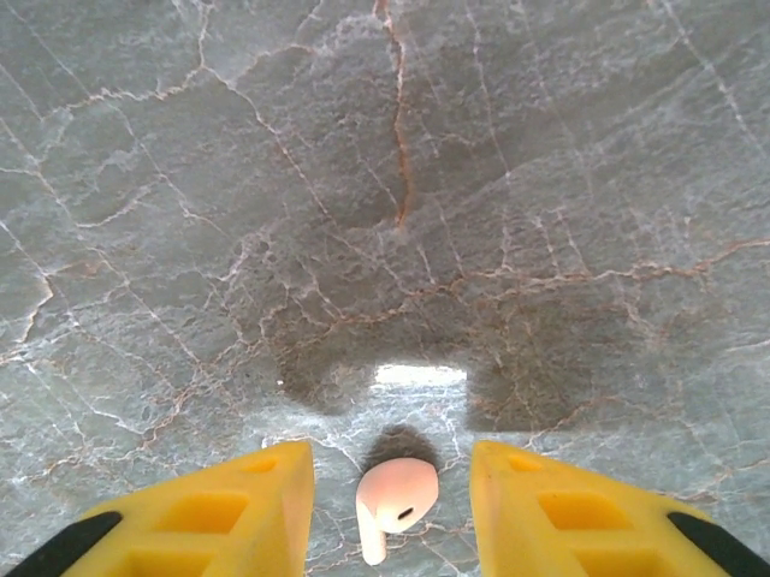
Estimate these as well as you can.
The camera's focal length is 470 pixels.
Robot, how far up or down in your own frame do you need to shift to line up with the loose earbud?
Looks like 1.1 cm down.

